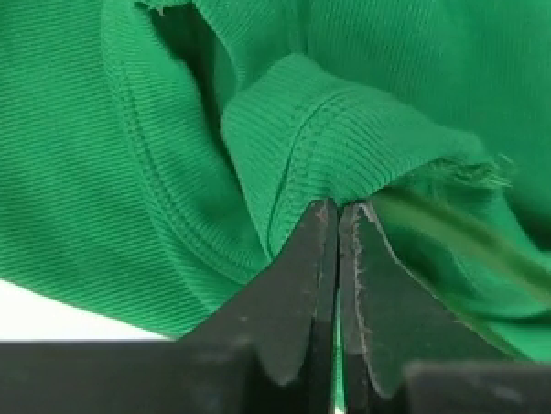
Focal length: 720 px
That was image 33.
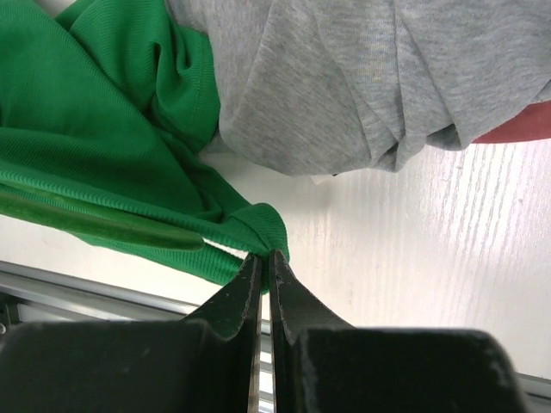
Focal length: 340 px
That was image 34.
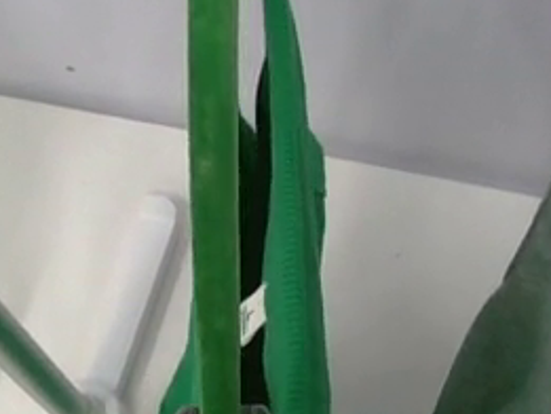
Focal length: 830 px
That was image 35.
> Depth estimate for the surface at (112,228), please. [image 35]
The surface at (112,228) lies at roughly 65.6cm from the camera.
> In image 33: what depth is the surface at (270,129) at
The surface at (270,129) has a depth from the camera of 16.2cm.
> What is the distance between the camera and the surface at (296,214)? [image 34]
From where the picture was taken, the surface at (296,214) is about 24.0cm away.
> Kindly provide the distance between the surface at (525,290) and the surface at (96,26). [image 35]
The surface at (525,290) and the surface at (96,26) sit about 45.4cm from each other.
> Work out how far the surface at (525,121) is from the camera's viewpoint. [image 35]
The distance between the lens and the surface at (525,121) is 58.9cm.
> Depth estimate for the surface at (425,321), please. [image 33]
The z-distance from the camera to the surface at (425,321) is 8.6cm.
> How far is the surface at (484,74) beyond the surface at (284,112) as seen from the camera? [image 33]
The difference in camera distance, the surface at (484,74) minus the surface at (284,112), is 4.5cm.
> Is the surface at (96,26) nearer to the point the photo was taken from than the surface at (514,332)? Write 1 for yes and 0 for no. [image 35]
0
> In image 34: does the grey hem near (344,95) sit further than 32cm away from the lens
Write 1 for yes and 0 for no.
0
